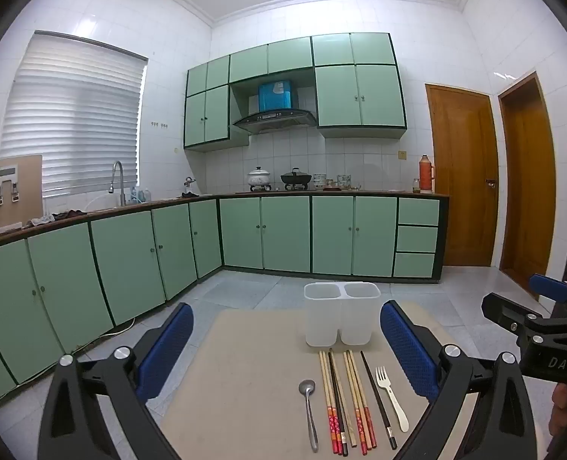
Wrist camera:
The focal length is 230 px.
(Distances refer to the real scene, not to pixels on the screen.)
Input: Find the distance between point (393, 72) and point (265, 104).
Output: The distance of point (393, 72) from point (265, 104) is about 4.2 feet.
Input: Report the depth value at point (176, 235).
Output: Looking through the camera, point (176, 235) is about 5.5 feet away.
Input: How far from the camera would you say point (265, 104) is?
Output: The range from the camera to point (265, 104) is 6.9 feet.
